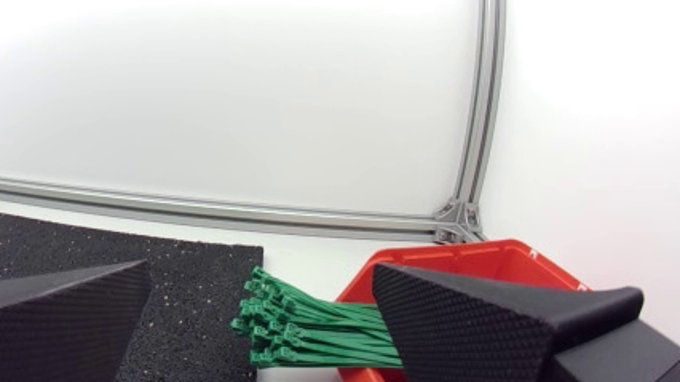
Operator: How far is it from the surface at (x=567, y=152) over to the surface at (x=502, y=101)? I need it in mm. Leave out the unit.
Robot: 188
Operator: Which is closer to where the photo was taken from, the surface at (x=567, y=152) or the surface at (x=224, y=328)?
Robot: surface at (x=224, y=328)
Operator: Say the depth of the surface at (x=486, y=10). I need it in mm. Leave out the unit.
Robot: 562
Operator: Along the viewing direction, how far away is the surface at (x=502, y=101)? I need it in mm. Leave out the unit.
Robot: 587
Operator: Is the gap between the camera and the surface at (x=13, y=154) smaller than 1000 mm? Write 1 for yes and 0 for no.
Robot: 1
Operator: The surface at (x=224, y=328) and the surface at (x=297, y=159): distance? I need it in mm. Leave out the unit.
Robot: 348
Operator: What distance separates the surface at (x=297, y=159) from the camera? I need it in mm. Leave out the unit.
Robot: 625
